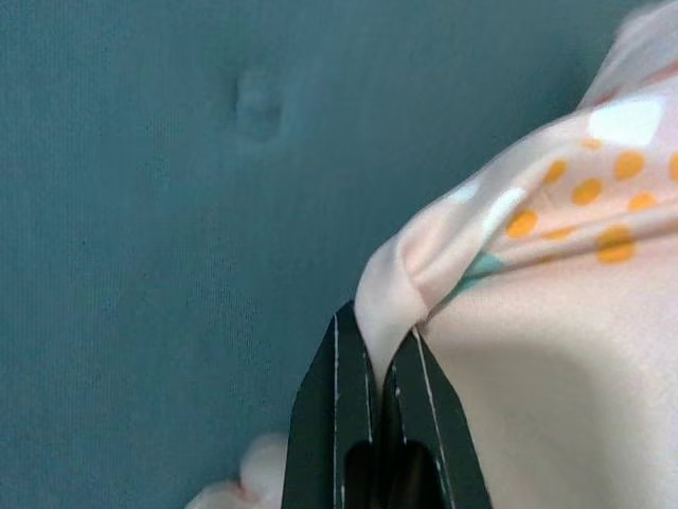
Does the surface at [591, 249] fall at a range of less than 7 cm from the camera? No.
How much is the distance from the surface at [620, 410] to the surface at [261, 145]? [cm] 14.2 cm.
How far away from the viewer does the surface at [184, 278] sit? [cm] 14.8 cm.
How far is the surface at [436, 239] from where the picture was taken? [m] 0.093 m.
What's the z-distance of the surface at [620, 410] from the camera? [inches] 3.6 in.
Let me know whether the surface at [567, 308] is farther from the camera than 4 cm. Yes.
